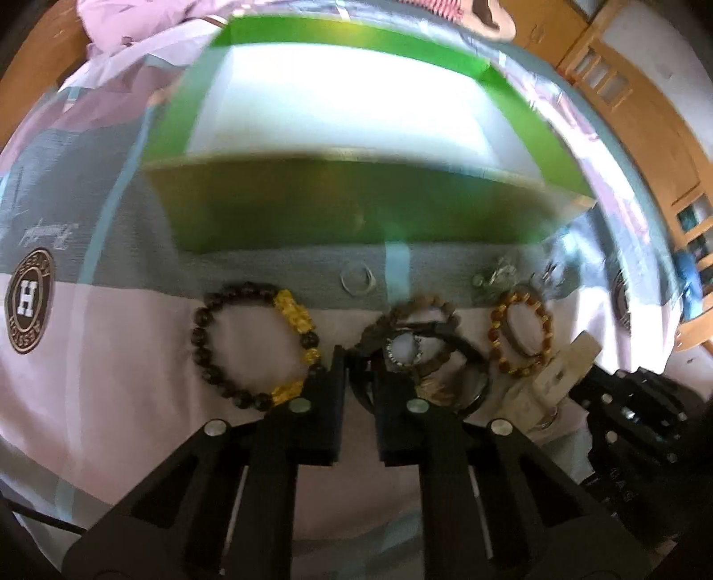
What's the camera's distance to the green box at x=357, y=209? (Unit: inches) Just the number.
4.9
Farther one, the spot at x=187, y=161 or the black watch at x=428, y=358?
black watch at x=428, y=358
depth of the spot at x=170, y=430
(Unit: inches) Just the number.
3.9
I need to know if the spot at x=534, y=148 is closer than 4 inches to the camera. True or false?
False
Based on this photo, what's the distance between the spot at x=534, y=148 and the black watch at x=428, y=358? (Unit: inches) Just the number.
8.3
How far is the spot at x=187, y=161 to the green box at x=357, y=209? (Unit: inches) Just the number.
3.1
